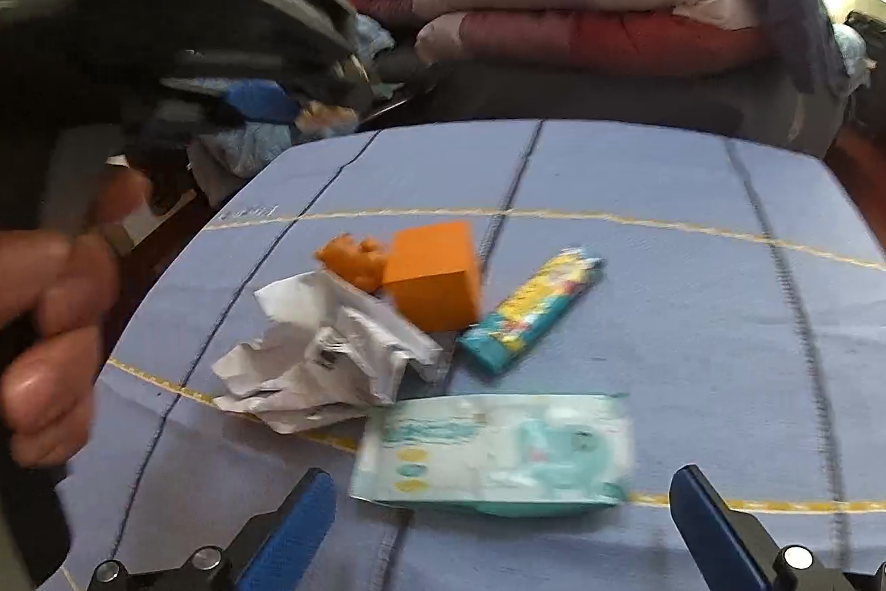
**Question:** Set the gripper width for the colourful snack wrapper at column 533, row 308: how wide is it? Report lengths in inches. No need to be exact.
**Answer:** Roughly 1 inch.

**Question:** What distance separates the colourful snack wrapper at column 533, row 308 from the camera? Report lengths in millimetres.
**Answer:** Estimated at 177 millimetres.

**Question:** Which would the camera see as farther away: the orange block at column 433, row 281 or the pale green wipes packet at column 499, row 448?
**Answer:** I think the orange block.

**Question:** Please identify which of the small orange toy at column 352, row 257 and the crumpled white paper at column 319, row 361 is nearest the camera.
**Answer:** That's the crumpled white paper.

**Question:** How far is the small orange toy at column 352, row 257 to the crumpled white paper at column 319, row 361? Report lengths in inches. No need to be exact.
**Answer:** Estimated: 3 inches.

